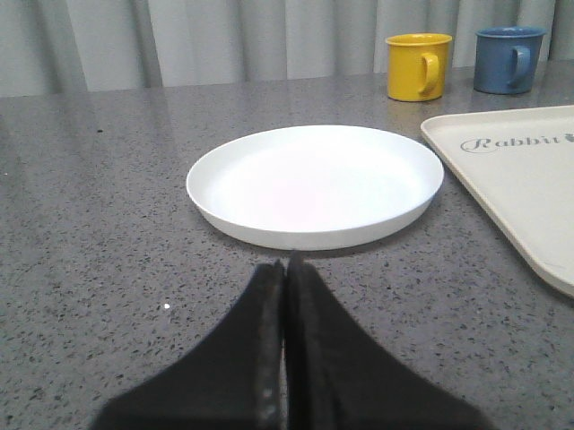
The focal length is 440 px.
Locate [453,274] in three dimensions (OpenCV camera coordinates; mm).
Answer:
(89, 43, 237)

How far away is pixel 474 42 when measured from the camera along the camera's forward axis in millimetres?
688

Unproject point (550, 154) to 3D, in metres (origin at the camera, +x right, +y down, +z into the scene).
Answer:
(0.214, -0.033, 0.362)

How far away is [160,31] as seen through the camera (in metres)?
0.667

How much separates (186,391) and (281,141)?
0.360 meters

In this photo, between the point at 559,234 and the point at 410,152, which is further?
the point at 410,152

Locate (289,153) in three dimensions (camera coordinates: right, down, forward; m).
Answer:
(0.001, -0.038, 0.403)

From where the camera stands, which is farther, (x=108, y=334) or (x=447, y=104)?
(x=447, y=104)

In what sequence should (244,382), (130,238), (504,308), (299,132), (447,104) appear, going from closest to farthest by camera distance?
(244,382) → (504,308) → (130,238) → (299,132) → (447,104)

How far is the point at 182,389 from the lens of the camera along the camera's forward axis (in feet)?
0.199

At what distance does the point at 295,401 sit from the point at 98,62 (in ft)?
2.344

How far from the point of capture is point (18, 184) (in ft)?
1.273

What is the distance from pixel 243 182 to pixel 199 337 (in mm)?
168

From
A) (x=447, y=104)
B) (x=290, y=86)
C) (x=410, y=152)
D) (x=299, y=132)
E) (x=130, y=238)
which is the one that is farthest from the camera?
(x=290, y=86)

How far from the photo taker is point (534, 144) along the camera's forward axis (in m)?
0.384

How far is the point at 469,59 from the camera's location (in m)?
0.700

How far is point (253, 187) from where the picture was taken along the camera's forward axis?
346 mm

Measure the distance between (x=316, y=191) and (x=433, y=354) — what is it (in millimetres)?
166

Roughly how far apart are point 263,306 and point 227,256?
17.9 cm

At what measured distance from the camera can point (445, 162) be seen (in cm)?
35.5

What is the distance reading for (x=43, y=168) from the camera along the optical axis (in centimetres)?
42.0

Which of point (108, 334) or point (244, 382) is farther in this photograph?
point (108, 334)

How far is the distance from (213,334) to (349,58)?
67.9 cm
